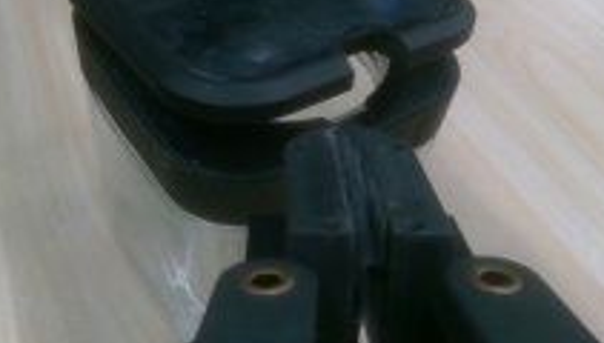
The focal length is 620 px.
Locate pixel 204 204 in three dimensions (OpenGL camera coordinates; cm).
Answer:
(-1.8, -0.6, -11.3)

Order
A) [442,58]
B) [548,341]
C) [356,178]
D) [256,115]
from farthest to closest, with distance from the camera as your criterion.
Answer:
1. [442,58]
2. [256,115]
3. [356,178]
4. [548,341]

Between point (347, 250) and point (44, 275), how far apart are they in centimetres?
14.0

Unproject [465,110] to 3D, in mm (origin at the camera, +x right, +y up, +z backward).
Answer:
(68, 26, -263)

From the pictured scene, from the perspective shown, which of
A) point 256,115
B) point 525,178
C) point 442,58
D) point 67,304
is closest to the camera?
point 256,115

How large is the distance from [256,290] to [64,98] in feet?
0.631

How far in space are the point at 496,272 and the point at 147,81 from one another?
80 mm

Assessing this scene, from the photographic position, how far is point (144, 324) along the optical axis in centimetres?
18.1

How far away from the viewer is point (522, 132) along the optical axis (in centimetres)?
25.8

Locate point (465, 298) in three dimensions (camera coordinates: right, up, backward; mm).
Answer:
(17, -13, -67)

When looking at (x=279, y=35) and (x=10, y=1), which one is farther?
(x=10, y=1)

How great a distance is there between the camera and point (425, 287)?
77mm

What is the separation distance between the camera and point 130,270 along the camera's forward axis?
0.192 meters

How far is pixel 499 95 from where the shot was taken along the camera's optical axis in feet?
0.891

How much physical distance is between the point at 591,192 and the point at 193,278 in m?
0.154

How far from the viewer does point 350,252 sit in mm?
76

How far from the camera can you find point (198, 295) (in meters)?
0.189

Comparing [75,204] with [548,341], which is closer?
[548,341]

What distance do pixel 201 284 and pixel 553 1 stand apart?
0.250 meters

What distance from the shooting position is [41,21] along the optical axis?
0.263 meters

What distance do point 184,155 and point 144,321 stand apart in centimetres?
7.9

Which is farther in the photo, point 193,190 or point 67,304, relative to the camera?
point 67,304

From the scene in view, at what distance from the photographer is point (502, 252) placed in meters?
0.216
